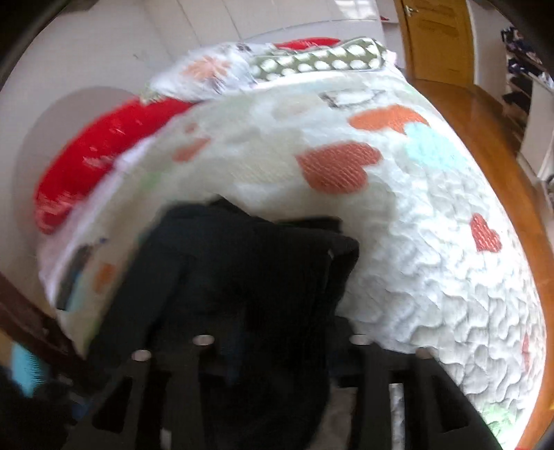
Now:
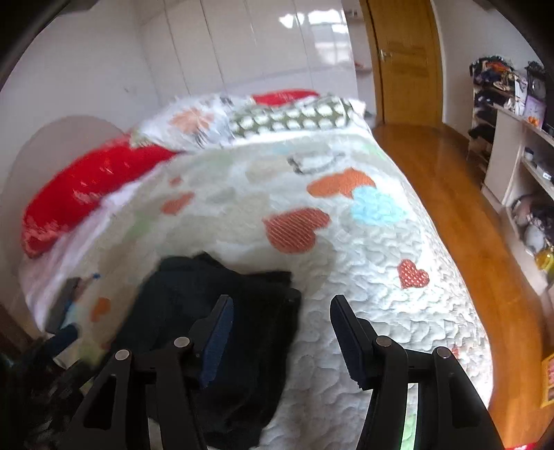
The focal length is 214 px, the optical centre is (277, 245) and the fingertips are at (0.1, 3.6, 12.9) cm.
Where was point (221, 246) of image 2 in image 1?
[242, 188]
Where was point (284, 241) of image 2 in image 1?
[325, 179]
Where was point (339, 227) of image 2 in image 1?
[394, 165]
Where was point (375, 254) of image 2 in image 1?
[443, 204]
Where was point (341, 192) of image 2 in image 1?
[391, 127]
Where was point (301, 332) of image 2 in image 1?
[355, 305]
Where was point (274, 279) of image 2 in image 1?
[317, 228]
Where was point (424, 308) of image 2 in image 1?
[501, 282]
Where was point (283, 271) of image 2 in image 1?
[326, 217]
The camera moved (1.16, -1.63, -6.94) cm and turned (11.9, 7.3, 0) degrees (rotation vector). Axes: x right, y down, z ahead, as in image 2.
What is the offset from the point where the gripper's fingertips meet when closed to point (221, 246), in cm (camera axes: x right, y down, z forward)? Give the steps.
In image 1: (242, 188)
Lens distortion: too large to triangulate
Estimated depth ≈ 31.1 cm
Right of the camera ≈ -8.5 cm
Down from the camera ≈ 0.1 cm
From the fingertips = (right, down, depth) - fingertips = (-8.5, 0.1, 31.1) - (0.1, 3.6, 12.9) = (-8.6, -3.5, 18.2) cm
Would closing now pinch that exact spot? no
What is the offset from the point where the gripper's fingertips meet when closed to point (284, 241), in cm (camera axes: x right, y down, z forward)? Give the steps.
In image 1: (325, 179)
Lens distortion: too large to triangulate
Estimated depth ≈ 28.6 cm
Right of the camera = (x - centre x) × depth / focal length = (284 - 277) × 28.6 / 214 = 0.9 cm
Down from the camera = (y - centre y) × depth / focal length = (241 - 245) × 28.6 / 214 = -0.5 cm
From the fingertips = (right, down, depth) - fingertips = (0.9, -0.5, 28.6) - (0.1, 3.6, 12.9) = (0.8, -4.1, 15.7) cm
Would closing now pinch that exact spot? no
